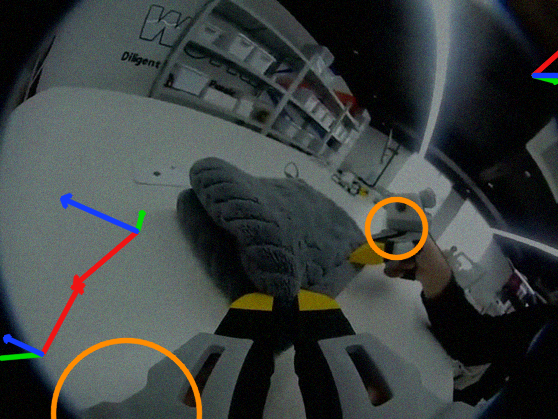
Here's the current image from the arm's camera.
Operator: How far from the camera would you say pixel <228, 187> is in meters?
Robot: 0.13
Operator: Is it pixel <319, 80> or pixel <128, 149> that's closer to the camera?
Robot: pixel <128, 149>
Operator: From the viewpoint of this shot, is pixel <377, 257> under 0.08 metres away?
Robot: Nope
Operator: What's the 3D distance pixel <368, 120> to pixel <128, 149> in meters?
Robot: 5.78
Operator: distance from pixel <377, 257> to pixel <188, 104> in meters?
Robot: 2.52
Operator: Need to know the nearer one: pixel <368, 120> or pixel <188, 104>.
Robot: pixel <188, 104>
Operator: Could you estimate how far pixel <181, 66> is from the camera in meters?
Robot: 1.24
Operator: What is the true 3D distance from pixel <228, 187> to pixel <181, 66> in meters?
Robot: 2.06
